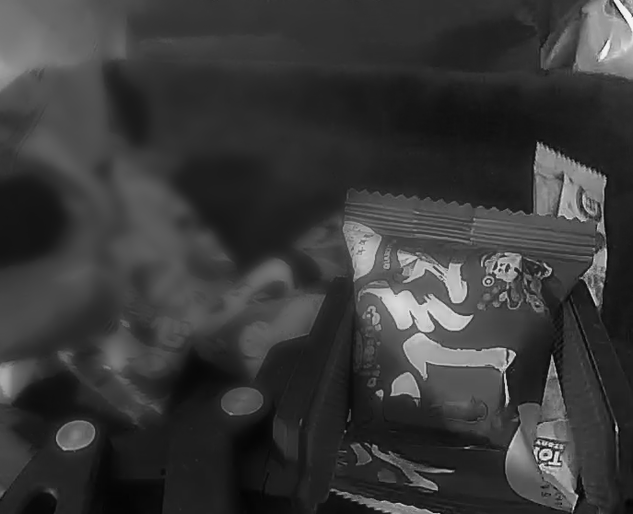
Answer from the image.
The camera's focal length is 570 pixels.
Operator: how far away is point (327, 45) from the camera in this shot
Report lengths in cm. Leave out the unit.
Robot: 25.4
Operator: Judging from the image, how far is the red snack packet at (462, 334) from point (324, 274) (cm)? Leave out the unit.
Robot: 8.9
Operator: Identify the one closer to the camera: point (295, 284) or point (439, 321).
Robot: point (439, 321)
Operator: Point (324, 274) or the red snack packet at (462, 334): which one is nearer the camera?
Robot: red snack packet at (462, 334)
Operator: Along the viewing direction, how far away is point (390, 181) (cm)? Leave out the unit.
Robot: 24.9
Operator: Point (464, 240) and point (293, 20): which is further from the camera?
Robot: point (293, 20)
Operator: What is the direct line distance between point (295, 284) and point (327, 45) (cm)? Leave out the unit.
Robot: 12.9
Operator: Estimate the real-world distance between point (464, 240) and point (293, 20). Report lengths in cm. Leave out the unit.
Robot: 17.9
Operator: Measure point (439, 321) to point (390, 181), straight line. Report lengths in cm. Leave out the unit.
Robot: 15.4
